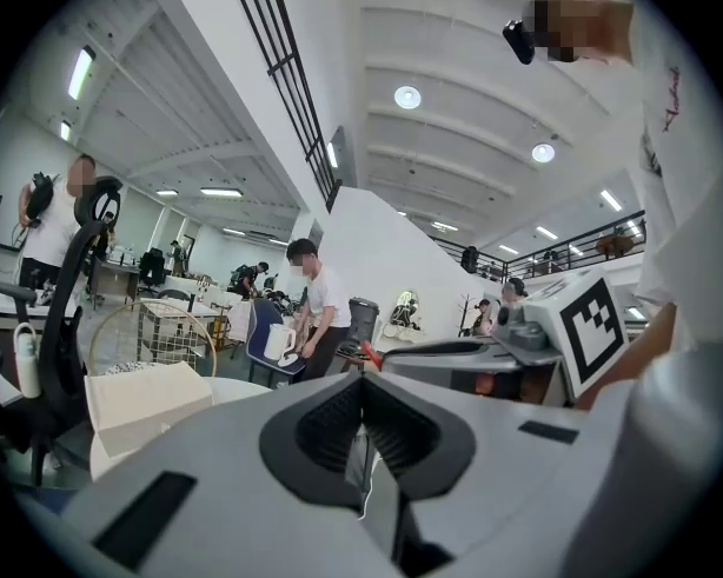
Straight-line distance, point [501, 244] to point [455, 310]?
[A] 5.5 feet
[B] 12.9 feet
[C] 8.4 feet
[D] 19.7 feet
-> D
Straight-line distance, point [282, 166] to point [266, 319]?
[A] 2.9 feet
[B] 6.2 feet
-> B
Straight-line distance, point [289, 144] to point [498, 392]?
[A] 9.2 feet
[B] 6.0 feet
-> A
Tell me if point [455, 310] is farther away than point [270, 131].
[A] No
[B] Yes
-> B
At what distance from the camera does point [282, 166] appear?
[A] 6.2 feet
[B] 1.8 feet
[C] 11.6 feet
[D] 3.3 feet
-> A
what depth is point [501, 244] at
[A] 47.0 feet
[B] 22.7 feet
-> B
